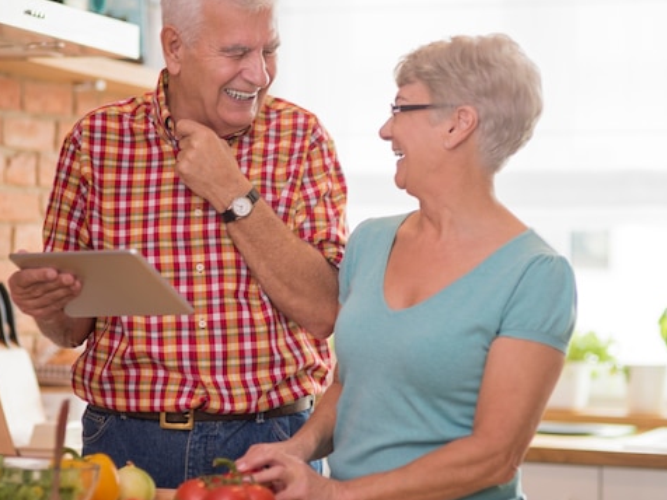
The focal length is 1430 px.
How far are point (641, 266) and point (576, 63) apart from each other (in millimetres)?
606

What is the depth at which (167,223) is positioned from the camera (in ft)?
7.72

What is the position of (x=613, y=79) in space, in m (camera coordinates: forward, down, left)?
(3.87, -0.46, -0.75)

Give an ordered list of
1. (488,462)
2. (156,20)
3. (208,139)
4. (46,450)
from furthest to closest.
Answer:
(156,20) > (46,450) > (208,139) > (488,462)

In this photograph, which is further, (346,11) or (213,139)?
(346,11)

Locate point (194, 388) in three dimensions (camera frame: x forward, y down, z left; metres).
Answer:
(2.29, 0.22, 0.22)

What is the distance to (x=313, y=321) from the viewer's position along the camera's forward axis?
2262 millimetres

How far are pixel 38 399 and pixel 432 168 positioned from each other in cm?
157

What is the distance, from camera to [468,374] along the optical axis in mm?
1928

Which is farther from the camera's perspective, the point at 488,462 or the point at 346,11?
the point at 346,11

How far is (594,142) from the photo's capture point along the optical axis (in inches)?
152

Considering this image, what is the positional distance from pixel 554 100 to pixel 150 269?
2.14 m

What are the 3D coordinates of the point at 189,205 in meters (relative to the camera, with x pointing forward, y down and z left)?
(2.35, -0.07, 0.24)

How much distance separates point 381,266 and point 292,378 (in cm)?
34

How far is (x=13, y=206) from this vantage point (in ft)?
11.2

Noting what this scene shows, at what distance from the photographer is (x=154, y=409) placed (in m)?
2.29

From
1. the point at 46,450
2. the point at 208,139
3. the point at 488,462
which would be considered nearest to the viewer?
the point at 488,462

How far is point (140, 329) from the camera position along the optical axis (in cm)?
231

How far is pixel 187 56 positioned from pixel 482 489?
34.2 inches

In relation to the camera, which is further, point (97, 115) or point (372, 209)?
point (372, 209)

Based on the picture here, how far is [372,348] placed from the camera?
6.51ft

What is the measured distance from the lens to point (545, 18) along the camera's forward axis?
3903 millimetres

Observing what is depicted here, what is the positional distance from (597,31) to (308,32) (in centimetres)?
82
